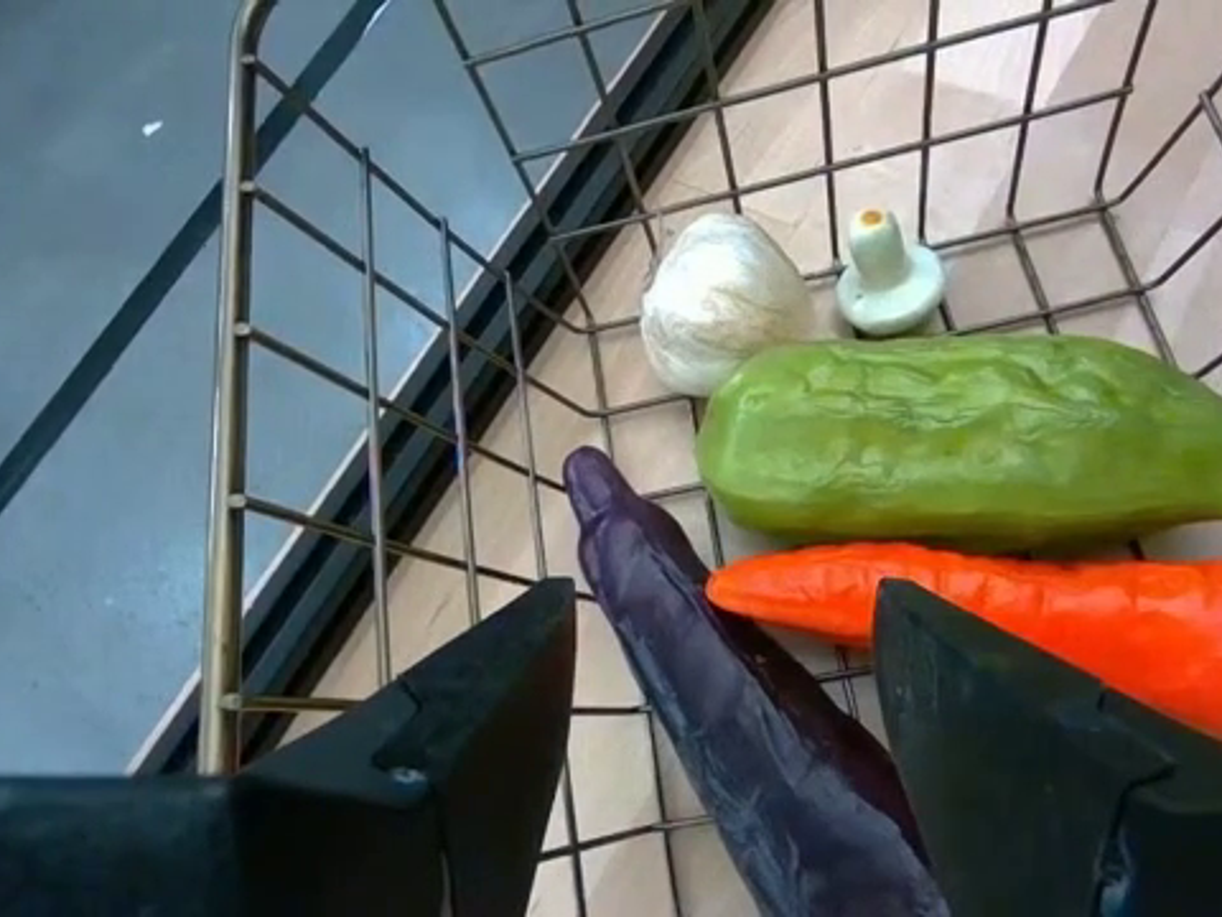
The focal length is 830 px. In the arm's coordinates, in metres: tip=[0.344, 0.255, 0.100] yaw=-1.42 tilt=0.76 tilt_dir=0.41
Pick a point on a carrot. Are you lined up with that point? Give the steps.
Carrot: at (1111, 635)
Spot straight below the gripper: (791, 679)
Gap right in the picture ≈ 0.064 m
Gap up in the picture ≈ 0.007 m
Picture right, in the arm's axes = (cos(yaw), sin(yaw)) = (cos(-1.42), sin(-1.42)) = (0.150, -0.989)
Picture up, in the arm's axes = (-sin(yaw), cos(yaw)) = (0.989, 0.150)
Move = gap right × picture right + gap up × picture up = 0.064 × (0.150, -0.989) + 0.007 × (0.989, 0.150) = (0.017, -0.062) m
Target = tip + move = (0.344, 0.255) + (0.017, -0.062) = (0.361, 0.193) m
Distance to move = √(0.017² + (-0.062)²) = 0.064 m
Lined up (within 0.02 m)? 0.064 ≥ 0.02, so no
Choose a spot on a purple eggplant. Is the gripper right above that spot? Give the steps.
Purple eggplant: at (729, 676)
Spot straight below the gripper: (791, 679)
Gap right in the picture ≈ -0.013 m
Gap up in the picture ≈ 0.001 m
Picture right, in the arm's axes = (cos(yaw), sin(yaw)) = (cos(-1.42), sin(-1.42)) = (0.150, -0.989)
Picture up, in the arm's axes = (-sin(yaw), cos(yaw)) = (0.989, 0.150)
Move = gap right × picture right + gap up × picture up = -0.013 × (0.150, -0.989) + 0.001 × (0.989, 0.150) = (-0.001, 0.013) m
Target = tip + move = (0.344, 0.255) + (-0.001, 0.013) = (0.343, 0.268) m
Distance to move = √((-0.001)² + 0.013²) = 0.013 m
Lined up (within 0.02 m)? 0.013 < 0.02, so yes
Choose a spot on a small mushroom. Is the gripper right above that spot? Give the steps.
Small mushroom: at (889, 268)
Spot straight below the gripper: (791, 679)
Gap right in the picture ≈ 0.031 m
Gap up in the picture ≈ 0.105 m
Picture right, in the arm's axes = (cos(yaw), sin(yaw)) = (cos(-1.42), sin(-1.42)) = (0.150, -0.989)
Picture up, in the arm's axes = (-sin(yaw), cos(yaw)) = (0.989, 0.150)
Move = gap right × picture right + gap up × picture up = 0.031 × (0.150, -0.989) + 0.105 × (0.989, 0.150) = (0.108, -0.015) m
Target = tip + move = (0.344, 0.255) + (0.108, -0.015) = (0.452, 0.240) m
Distance to move = √(0.108² + (-0.015)²) = 0.109 m
Lined up (within 0.02 m)? 0.109 ≥ 0.02, so no
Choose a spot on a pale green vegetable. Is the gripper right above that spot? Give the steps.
Pale green vegetable: at (983, 447)
Spot straight below the gripper: (791, 679)
Gap right in the picture ≈ 0.044 m
Gap up in the picture ≈ 0.044 m
Picture right, in the arm's axes = (cos(yaw), sin(yaw)) = (cos(-1.42), sin(-1.42)) = (0.150, -0.989)
Picture up, in the arm's axes = (-sin(yaw), cos(yaw)) = (0.989, 0.150)
Move = gap right × picture right + gap up × picture up = 0.044 × (0.150, -0.989) + 0.044 × (0.989, 0.150) = (0.050, -0.037) m
Target = tip + move = (0.344, 0.255) + (0.050, -0.037) = (0.394, 0.218) m
Distance to move = √(0.050² + (-0.037)²) = 0.062 m
Lined up (within 0.02 m)? 0.062 ≥ 0.02, so no
